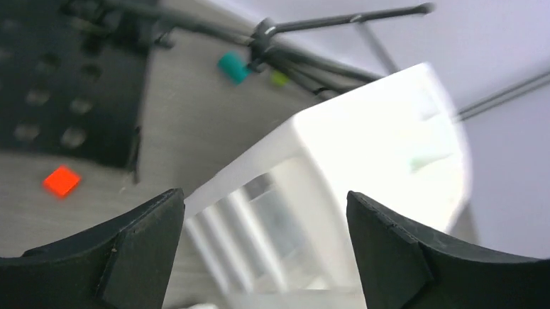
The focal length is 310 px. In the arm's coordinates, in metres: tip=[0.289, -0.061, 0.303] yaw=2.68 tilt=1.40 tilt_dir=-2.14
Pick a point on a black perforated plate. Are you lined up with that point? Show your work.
Black perforated plate: at (55, 97)
Going straight down, the gripper lands at: (139, 270)
Error right in the picture ≈ -0.139 m
Error up in the picture ≈ 0.188 m
Picture right, in the arm's axes = (cos(yaw), sin(yaw)) = (cos(2.68), sin(2.68)) = (-0.895, 0.445)
Picture up, in the arm's axes = (-sin(yaw), cos(yaw)) = (-0.445, -0.895)
Move = error right × picture right + error up × picture up = -0.139 × (-0.895, 0.445) + 0.188 × (-0.445, -0.895) = (0.041, -0.230) m
Goal = tip + move = (0.289, -0.061) + (0.041, -0.230) = (0.330, -0.291) m
Length of the move = √(0.041² + (-0.230)²) = 0.234 m
Lined up (within 0.02 m)? 0.234 ≥ 0.02, so no
